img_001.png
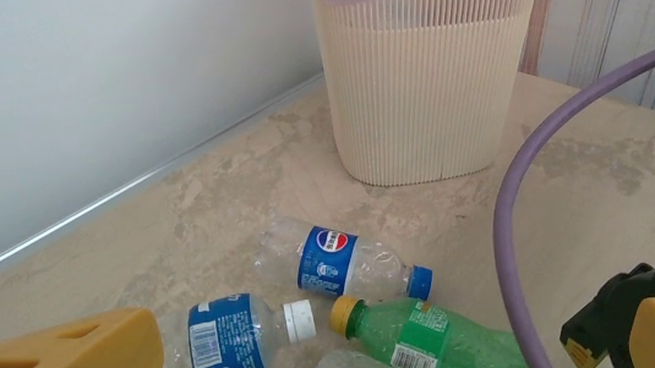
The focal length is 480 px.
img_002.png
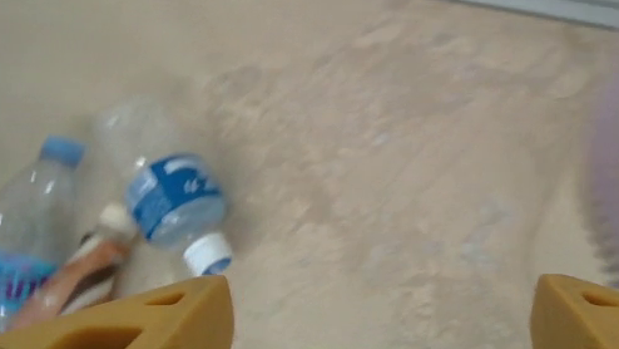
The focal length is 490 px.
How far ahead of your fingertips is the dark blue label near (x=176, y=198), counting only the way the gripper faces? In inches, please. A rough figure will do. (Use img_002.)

In the gripper's forward direction, the gap from the tips to the dark blue label near (x=176, y=198) measures 9 inches.

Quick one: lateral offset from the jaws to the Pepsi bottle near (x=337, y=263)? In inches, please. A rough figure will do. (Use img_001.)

The lateral offset of the Pepsi bottle near (x=337, y=263) from the gripper fingertips is 2 inches left.

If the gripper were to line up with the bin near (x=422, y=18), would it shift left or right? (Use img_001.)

The bin near (x=422, y=18) lies to the gripper's right.

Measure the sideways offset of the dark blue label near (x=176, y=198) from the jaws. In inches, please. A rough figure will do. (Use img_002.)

The lateral shift required before the jaws line up with the dark blue label near (x=176, y=198) is 6 inches left.

